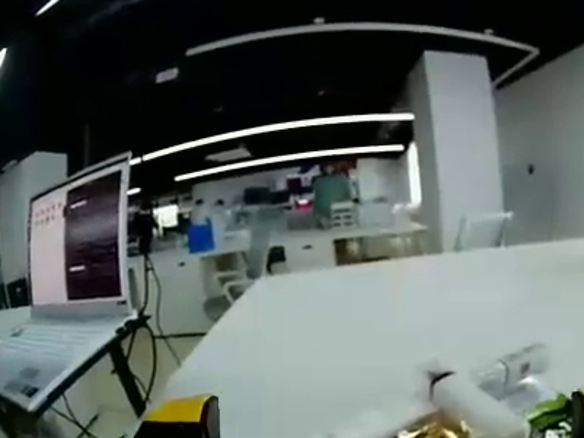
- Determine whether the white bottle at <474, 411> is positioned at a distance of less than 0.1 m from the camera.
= nope
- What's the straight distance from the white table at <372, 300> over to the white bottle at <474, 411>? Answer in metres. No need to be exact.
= 0.5
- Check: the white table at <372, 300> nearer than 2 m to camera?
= yep
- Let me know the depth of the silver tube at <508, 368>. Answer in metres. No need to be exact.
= 0.3
